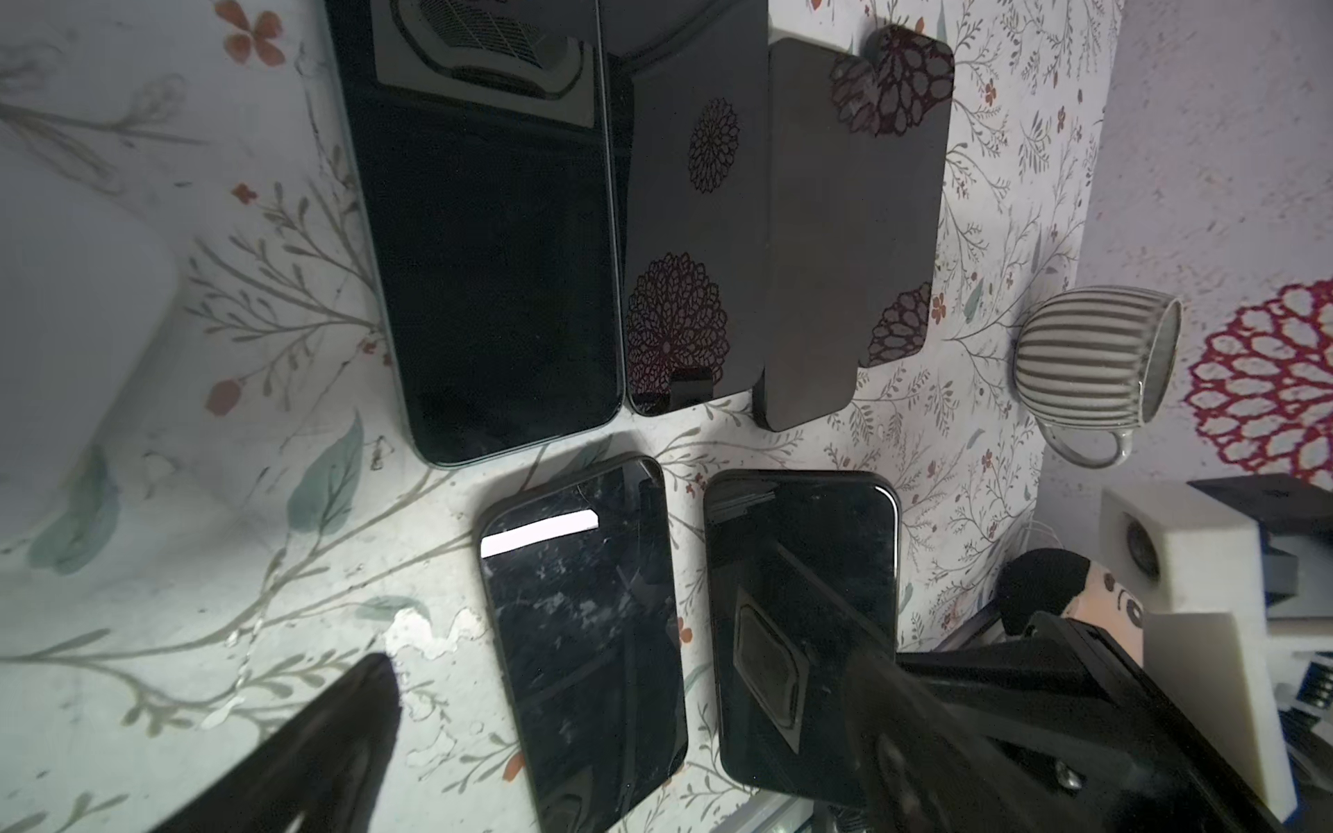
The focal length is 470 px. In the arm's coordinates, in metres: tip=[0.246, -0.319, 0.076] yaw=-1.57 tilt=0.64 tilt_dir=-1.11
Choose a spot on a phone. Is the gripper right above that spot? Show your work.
Phone: at (576, 539)
Going straight down, the gripper lands at: (506, 548)
Error right in the picture ≈ 0.024 m
Error up in the picture ≈ -0.004 m
Picture right, in the arm's axes = (cos(yaw), sin(yaw)) = (cos(-1.57), sin(-1.57)) = (0.001, -1.000)
Picture up, in the arm's axes = (-sin(yaw), cos(yaw)) = (1.000, 0.001)
Move = error right × picture right + error up × picture up = 0.024 × (0.001, -1.000) + (-0.004) × (1.000, 0.001) = (-0.004, -0.024) m
Goal = tip + move = (0.246, -0.319) + (-0.004, -0.024) = (0.242, -0.343) m
Distance to move = √((-0.004)² + (-0.024)²) = 0.024 m
Lined up (within 0.02 m)? 0.024 ≥ 0.02, so no
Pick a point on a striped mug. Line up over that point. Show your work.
Striped mug: at (1094, 357)
Going straight down, the gripper lands at: (506, 548)
Error right in the picture ≈ 0.407 m
Error up in the picture ≈ 0.039 m
Picture right, in the arm's axes = (cos(yaw), sin(yaw)) = (cos(-1.57), sin(-1.57)) = (0.001, -1.000)
Picture up, in the arm's axes = (-sin(yaw), cos(yaw)) = (1.000, 0.001)
Move = error right × picture right + error up × picture up = 0.407 × (0.001, -1.000) + 0.039 × (1.000, 0.001) = (0.039, -0.407) m
Goal = tip + move = (0.246, -0.319) + (0.039, -0.407) = (0.285, -0.726) m
Distance to move = √(0.039² + (-0.407)²) = 0.409 m
Lined up before the move (within 0.02 m)? 0.409 ≥ 0.02, so no
